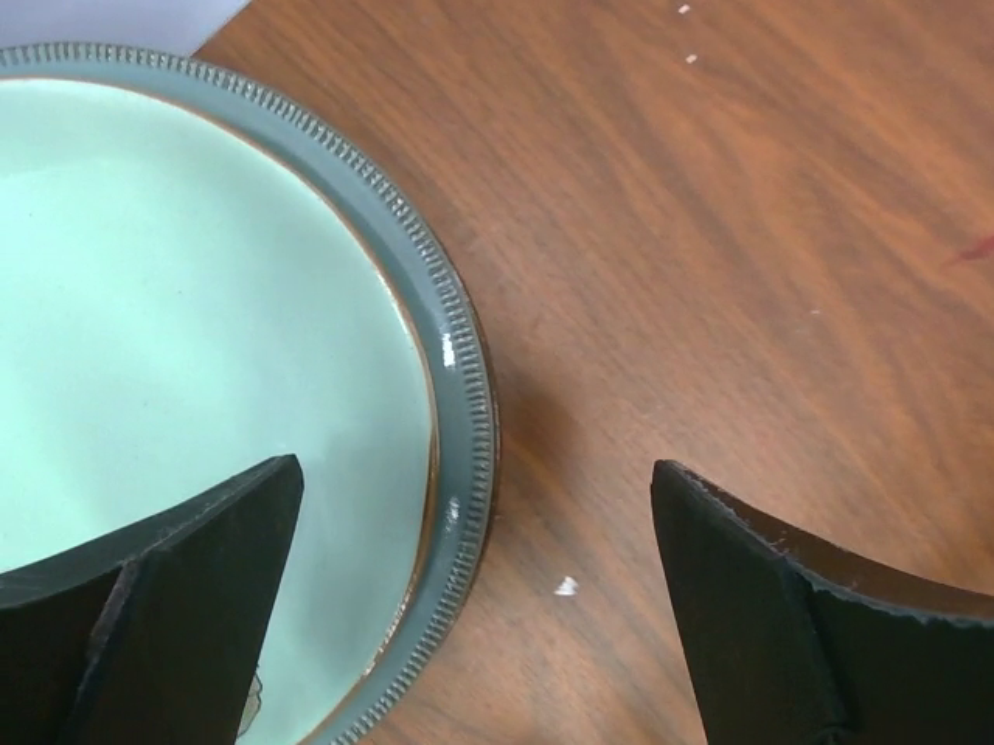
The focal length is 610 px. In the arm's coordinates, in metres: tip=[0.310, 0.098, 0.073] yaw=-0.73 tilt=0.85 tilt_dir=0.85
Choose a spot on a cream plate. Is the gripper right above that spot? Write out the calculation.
Cream plate: pixel (202, 326)
Spot straight below the gripper: (477, 465)
Error right in the picture ~ -0.076 m
Error up in the picture ~ 0.038 m
Picture right, in the arm's axes = (cos(yaw), sin(yaw)) = (cos(-0.73), sin(-0.73)) = (0.745, -0.667)
Picture up, in the arm's axes = (-sin(yaw), cos(yaw)) = (0.667, 0.745)
Move = error right * picture right + error up * picture up = -0.076 * (0.745, -0.667) + 0.038 * (0.667, 0.745) = (-0.031, 0.079) m
New position = tip + move = (0.310, 0.098) + (-0.031, 0.079) = (0.279, 0.177) m
Length of the move = sqrt((-0.031)**2 + 0.079**2) = 0.085 m
Lined up (within 0.02 m)? 0.085 >= 0.02, so no
